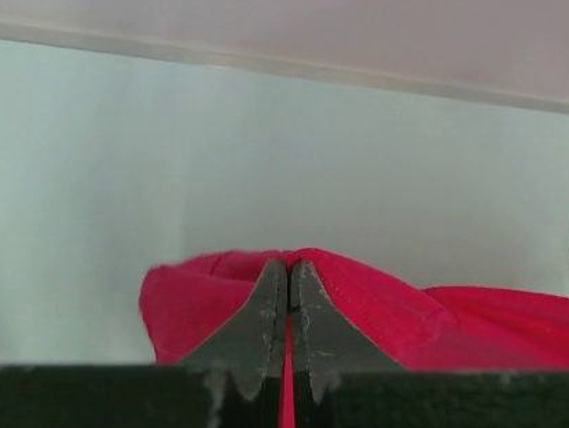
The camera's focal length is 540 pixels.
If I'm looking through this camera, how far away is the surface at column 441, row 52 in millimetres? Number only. 696
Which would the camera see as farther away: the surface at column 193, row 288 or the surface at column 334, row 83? surface at column 334, row 83
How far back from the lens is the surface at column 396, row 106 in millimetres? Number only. 732
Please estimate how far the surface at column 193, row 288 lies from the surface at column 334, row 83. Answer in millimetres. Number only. 574
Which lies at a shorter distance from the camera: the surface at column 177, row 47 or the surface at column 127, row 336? surface at column 127, row 336
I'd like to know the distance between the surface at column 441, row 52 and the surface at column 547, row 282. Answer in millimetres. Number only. 331
